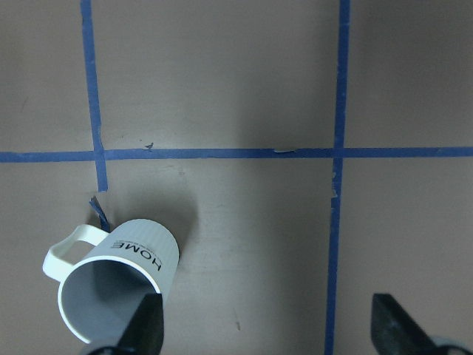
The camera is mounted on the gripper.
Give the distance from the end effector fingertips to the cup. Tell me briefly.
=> 22.9cm in a straight line.
